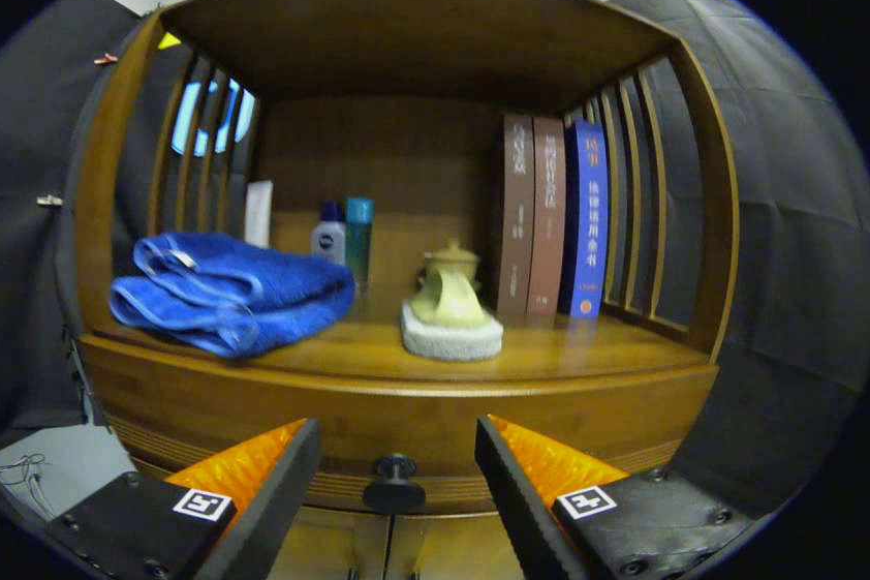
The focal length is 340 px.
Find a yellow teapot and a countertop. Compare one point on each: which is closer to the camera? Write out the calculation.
Yellow teapot: pixel (452, 257), depth ≈ 44.1 cm
Countertop: pixel (536, 352), depth ≈ 24.3 cm
Depths: 24.3 < 44.1
Closer to the camera: countertop
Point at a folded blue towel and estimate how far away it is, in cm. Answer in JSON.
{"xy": [231, 290], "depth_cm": 22.7}
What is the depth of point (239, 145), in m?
0.463
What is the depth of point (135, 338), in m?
0.200
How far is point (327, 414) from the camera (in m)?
0.185
